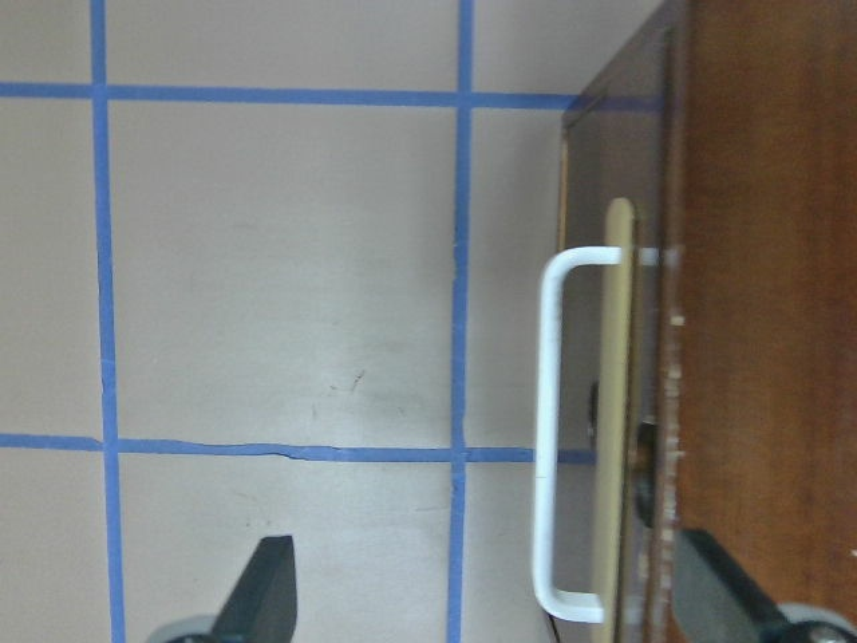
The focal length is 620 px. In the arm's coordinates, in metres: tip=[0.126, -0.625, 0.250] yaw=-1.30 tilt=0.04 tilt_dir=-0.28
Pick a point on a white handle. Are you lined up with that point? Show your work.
White handle: at (569, 606)
Spot straight below the gripper: (445, 375)
Offset right in the image ≈ 0.050 m
Offset up in the image ≈ -0.084 m
Image right, in the arm's axes = (cos(yaw), sin(yaw)) = (cos(-1.30), sin(-1.30)) = (0.267, -0.964)
Image up, in the arm's axes = (-sin(yaw), cos(yaw)) = (0.964, 0.267)
Move = offset right × image right + offset up × image up = 0.050 × (0.267, -0.964) + (-0.084) × (0.964, 0.267) = (-0.068, -0.071) m
New position = tip + move = (0.126, -0.625) + (-0.068, -0.071) = (0.058, -0.696) m
Length of the move = √((-0.068)² + (-0.071)²) = 0.098 m
Lined up (within 0.02 m)? 0.098 ≥ 0.02, so no
